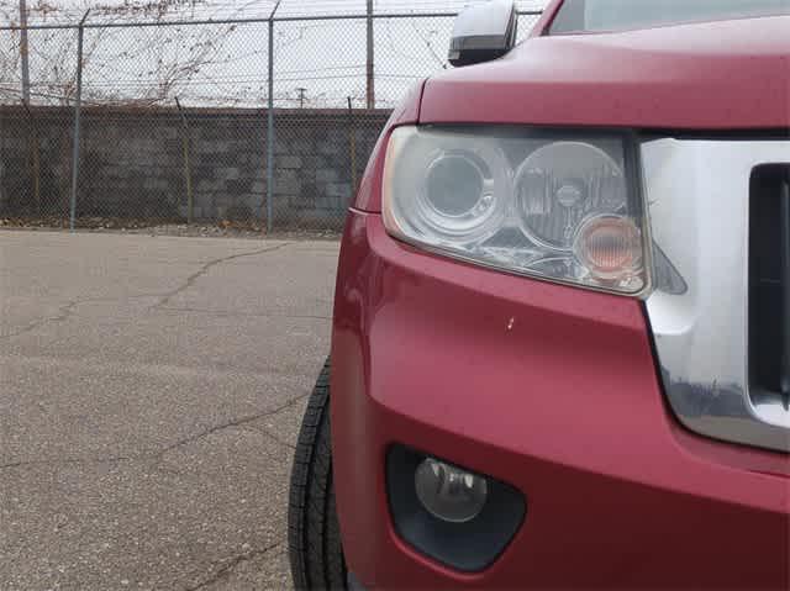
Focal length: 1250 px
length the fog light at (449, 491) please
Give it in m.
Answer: 0.10 m.
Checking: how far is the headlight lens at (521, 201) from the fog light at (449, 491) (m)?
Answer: 0.43 m.
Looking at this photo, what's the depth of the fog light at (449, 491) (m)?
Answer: 1.73 m.
